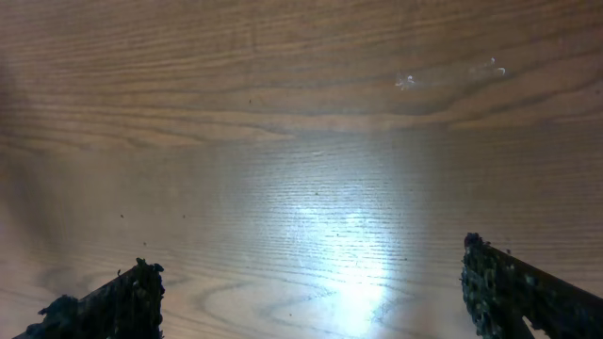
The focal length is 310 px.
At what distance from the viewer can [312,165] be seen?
1.015 ft

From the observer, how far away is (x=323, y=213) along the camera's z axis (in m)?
0.323

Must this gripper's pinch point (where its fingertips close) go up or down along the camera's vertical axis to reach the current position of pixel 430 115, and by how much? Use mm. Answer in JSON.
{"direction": "up", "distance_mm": 81}

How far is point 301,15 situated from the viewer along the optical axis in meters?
0.269

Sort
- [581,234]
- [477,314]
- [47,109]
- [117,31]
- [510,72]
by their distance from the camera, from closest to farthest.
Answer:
[477,314]
[510,72]
[581,234]
[117,31]
[47,109]

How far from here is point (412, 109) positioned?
268mm

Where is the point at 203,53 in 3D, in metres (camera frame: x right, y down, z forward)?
(-0.096, -0.115, 0.305)

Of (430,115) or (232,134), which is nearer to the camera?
(430,115)

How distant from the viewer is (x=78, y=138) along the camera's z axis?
385 mm

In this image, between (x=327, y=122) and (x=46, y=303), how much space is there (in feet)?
1.914

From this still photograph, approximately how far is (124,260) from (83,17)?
31.2 centimetres

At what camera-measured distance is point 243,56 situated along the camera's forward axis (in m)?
0.295

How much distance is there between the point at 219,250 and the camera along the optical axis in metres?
0.377

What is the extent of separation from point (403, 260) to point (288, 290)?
14.1 centimetres

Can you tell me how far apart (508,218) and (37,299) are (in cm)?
71.1

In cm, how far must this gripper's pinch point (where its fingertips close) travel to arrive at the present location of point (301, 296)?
29.4

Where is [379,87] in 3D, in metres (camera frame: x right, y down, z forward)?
(0.071, -0.072, 0.270)

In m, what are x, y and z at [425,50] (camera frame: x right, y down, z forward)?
(0.105, -0.098, 0.251)

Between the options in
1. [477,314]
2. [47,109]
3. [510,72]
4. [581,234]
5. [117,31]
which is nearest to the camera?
[477,314]

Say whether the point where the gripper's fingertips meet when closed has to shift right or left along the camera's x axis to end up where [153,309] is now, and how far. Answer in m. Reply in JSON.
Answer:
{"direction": "left", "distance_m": 0.044}

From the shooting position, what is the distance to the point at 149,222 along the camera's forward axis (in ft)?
1.297

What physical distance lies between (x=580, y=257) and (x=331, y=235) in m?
0.222

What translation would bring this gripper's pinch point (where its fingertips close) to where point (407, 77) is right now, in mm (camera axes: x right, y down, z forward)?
(94, -113, 166)

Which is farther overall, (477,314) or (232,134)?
(232,134)

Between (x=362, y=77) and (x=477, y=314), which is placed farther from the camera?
(x=362, y=77)

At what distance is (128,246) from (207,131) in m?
0.220

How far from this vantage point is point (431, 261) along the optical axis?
12.03 inches
